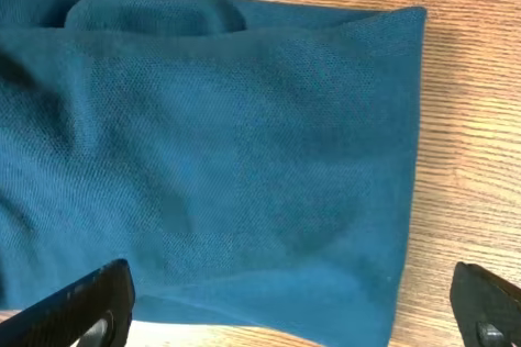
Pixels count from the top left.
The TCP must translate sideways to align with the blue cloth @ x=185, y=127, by 2.0 in left.
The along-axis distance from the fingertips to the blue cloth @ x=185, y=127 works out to 2.8 in.
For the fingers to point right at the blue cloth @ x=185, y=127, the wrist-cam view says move up.
